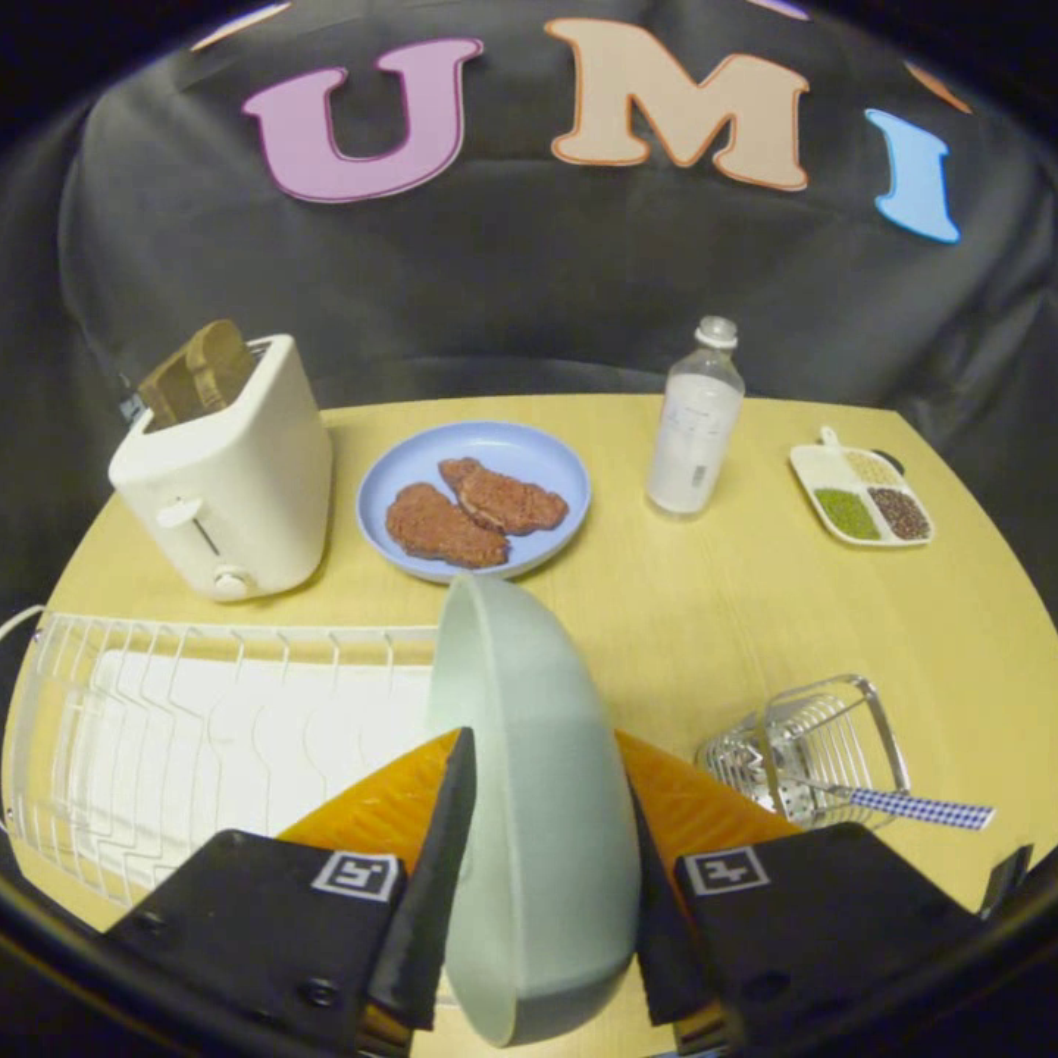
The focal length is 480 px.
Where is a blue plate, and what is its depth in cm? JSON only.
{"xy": [522, 453], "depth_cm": 46.9}
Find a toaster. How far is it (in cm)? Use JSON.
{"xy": [221, 475], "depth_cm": 26.2}
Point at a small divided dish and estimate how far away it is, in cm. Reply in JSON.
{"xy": [848, 475], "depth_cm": 45.0}
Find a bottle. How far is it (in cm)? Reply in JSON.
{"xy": [704, 387], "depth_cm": 32.5}
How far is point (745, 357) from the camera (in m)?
0.627
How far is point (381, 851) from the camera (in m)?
0.072
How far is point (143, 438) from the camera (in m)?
0.256
